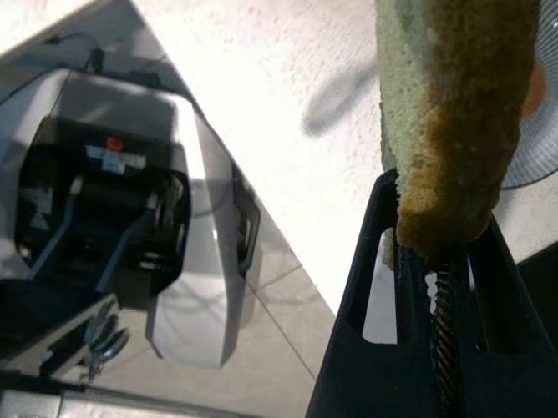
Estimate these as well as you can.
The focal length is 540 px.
How far away does the spot at pixel 30,168 sit from the point where this was shot?
Answer: 117.6 centimetres.
Looking at this photo, what's the depth of the spot at pixel 522,183?
Answer: 46.3 centimetres.
Depth-wise, which is further back, the spot at pixel 176,1 or the spot at pixel 5,154?
Answer: The spot at pixel 5,154.
How far does the spot at pixel 261,150 lie from the point of view of this shot?
Answer: 48.7 centimetres.
Estimate the distance from the camera to the spot at pixel 256,377.
Answer: 149.2 centimetres.
Check: the spot at pixel 133,232 nearer than 200 centimetres to camera? Reply YES or NO.
Answer: YES.
If I drew a straight line from the spot at pixel 261,150 to the spot at pixel 256,377, how long would it be?
Answer: 112.7 centimetres.
What is the true 3D distance from the spot at pixel 133,232 to the spot at pixel 30,168?
Answer: 23.0 centimetres.
